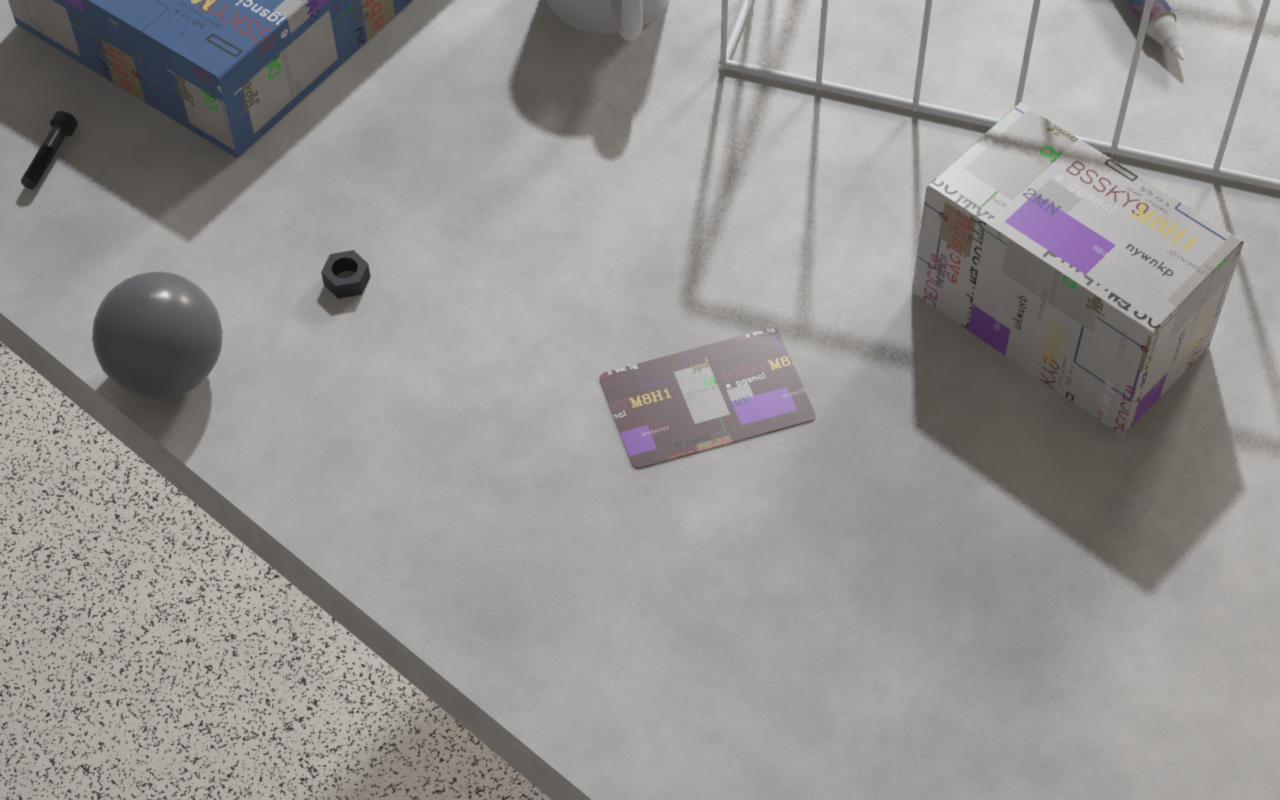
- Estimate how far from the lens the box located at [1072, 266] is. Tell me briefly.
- 953 millimeters, roughly.
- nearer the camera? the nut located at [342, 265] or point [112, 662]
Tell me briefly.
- The nut located at [342, 265] is the nearer one.
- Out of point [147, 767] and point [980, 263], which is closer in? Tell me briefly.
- I'd say point [980, 263].
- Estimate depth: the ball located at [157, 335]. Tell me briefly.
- Roughly 971 millimeters.
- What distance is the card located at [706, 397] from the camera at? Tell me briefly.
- Looks like 1009 millimeters.
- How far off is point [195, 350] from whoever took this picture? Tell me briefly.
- Looks like 980 millimeters.
